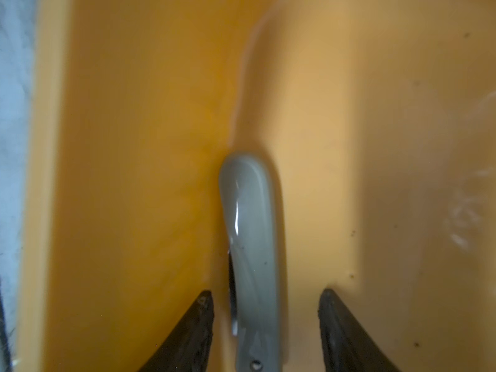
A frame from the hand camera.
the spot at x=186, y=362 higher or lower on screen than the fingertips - lower
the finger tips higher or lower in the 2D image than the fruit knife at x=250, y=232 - lower
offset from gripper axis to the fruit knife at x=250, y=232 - 0.5 cm to the left and 3.0 cm up
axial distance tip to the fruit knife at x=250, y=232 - 1.0 cm
